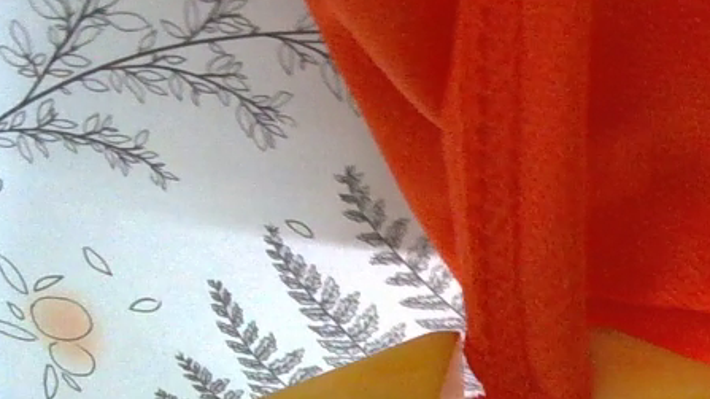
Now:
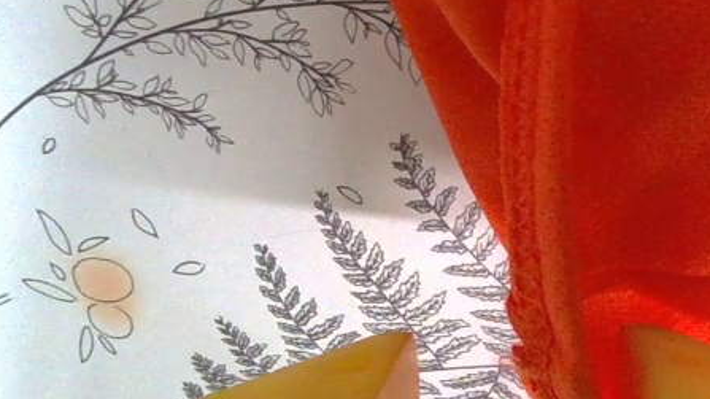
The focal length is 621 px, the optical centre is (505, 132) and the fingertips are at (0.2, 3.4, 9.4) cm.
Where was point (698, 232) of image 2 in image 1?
[653, 263]
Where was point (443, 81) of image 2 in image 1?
[382, 114]
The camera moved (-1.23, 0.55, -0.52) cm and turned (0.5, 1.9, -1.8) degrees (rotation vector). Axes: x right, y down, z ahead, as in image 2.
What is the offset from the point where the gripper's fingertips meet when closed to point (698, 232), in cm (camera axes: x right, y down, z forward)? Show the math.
Match in image 1: (653, 263)
Lens distortion: small
With the camera's turn undone = (653, 263) rotated by (-0.5, -1.9, 1.8) degrees = (627, 272)
Parallax in x = 627 - 698 = -71 px
Pixels from centre = 627 - 505 = 122 px
Depth = (focal length · move right - pixels from centre · move ahead) / parallax = (621 · (-1.23) - 122 · (-0.52)) / (-71) = (-763.83 - (-63.44)) / (-71) = -700.39 / (-71) = 9.9 cm
Right of the camera = (x - centre x) · depth / focal length = (698 - 505) · 9.9 / 621 = 3.1 cm
Down from the camera = (y - centre y) · depth / focal length = (232 - 132) · 9.9 / 621 = 1.6 cm
From the fingertips = (right, down, depth) - fingertips = (3.1, 1.6, 9.9) - (0.2, 3.4, 9.4) = (2.9, -1.8, 0.5) cm
Between the fingers? maybe
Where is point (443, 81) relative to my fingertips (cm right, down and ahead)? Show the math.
Match in image 1: (382, 114)
Lens distortion: small
With the camera's turn undone = (382, 114) rotated by (-0.5, -1.9, 1.8) degrees = (361, 115)
Parallax in x = 361 - 443 = -82 px
Pixels from centre = 361 - 505 = -144 px
Depth = (focal length · move right - pixels from centre · move ahead) / parallax = (621 · (-1.23) - (-144) · (-0.52)) / (-82) = (-763.83 - 74.88) / (-82) = -838.71 / (-82) = 10.2 cm
Right of the camera = (x - centre x) · depth / focal length = (443 - 505) · 10.2 / 621 = -1.0 cm
Down from the camera = (y - centre y) · depth / focal length = (81 - 132) · 10.2 / 621 = -0.8 cm
From the fingertips = (right, down, depth) - fingertips = (-1.0, -0.8, 10.2) - (0.2, 3.4, 9.4) = (-1.2, -4.2, 0.8) cm
Between the fingers? no
